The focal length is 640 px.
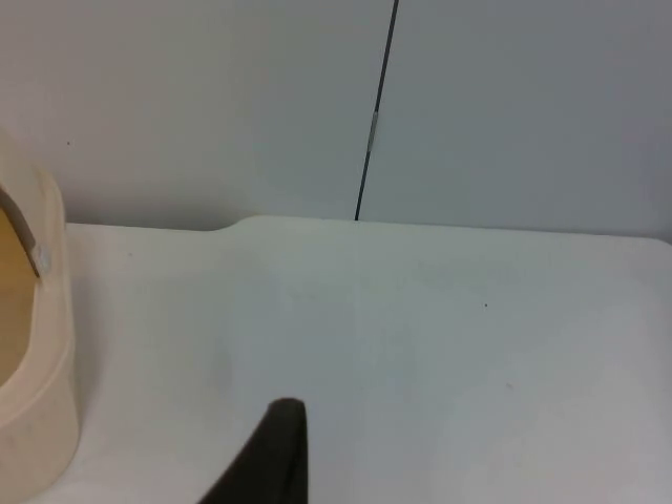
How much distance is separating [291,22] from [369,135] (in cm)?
13.5

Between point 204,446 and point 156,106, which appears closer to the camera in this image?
point 204,446

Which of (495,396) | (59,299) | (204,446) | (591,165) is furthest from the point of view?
(591,165)

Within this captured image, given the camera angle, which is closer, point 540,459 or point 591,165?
point 540,459

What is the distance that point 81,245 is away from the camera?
2.101ft

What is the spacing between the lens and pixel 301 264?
65.4 centimetres

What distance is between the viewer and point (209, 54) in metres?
0.551

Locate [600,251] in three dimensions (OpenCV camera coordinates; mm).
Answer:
(293, -21, 714)

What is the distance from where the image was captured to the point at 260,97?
0.584 m

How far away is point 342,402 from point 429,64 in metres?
0.304

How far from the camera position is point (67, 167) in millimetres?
642

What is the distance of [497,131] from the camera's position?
2.035 feet

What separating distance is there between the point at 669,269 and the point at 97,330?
594mm

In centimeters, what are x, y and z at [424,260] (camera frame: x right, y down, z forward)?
(9.5, -1.0, 67.5)

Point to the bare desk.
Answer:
[421,345]

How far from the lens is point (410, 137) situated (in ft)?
2.040

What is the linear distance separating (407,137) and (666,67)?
234mm

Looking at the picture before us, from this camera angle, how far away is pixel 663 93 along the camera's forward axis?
594 mm
